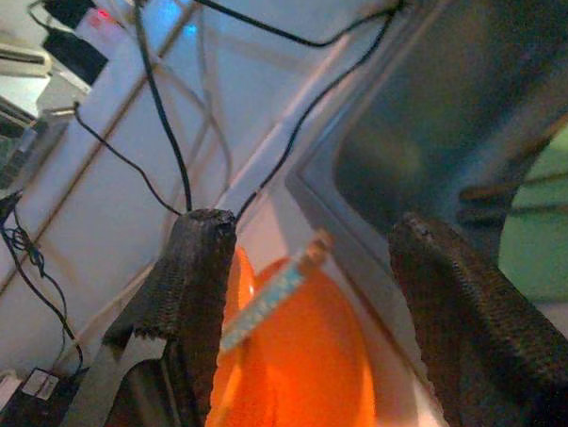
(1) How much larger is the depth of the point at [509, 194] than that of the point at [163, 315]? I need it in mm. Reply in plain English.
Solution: by 330mm
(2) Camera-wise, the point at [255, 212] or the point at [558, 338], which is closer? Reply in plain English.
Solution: That would be the point at [558, 338].
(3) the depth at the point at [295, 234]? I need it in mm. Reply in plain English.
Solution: Close to 356mm.
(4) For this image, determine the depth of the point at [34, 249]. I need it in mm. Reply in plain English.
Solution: Looks like 429mm.
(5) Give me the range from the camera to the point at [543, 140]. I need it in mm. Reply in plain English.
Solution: Estimated at 406mm.
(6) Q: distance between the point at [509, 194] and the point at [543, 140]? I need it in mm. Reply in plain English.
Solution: About 75mm.
